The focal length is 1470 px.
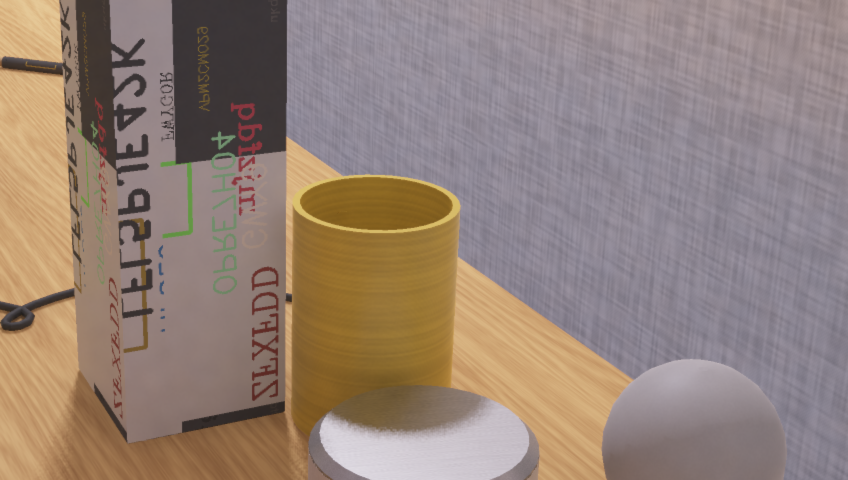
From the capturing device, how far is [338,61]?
1.41 meters

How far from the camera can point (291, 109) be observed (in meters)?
1.52

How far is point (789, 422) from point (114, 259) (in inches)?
19.58

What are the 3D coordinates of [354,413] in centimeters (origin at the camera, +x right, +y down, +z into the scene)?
(-2.6, 6.5, 55.0)

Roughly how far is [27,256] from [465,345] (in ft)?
0.80

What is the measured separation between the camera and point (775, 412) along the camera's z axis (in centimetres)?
52.6

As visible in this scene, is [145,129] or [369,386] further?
[369,386]

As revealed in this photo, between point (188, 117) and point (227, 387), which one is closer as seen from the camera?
point (188, 117)

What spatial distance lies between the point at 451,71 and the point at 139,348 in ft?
2.22

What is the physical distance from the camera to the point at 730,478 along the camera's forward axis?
1.659 ft

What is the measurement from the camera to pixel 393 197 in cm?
62.2

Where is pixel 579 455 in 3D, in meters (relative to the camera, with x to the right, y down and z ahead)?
(0.063, 0.088, 0.598)

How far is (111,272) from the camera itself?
57.5 centimetres

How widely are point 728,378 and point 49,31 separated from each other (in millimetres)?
838

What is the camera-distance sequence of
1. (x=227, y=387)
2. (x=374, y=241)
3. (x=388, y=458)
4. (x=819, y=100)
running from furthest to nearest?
(x=819, y=100) > (x=227, y=387) > (x=374, y=241) > (x=388, y=458)

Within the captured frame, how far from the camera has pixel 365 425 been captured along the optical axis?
542 mm

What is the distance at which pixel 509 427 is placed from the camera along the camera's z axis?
54.5 cm
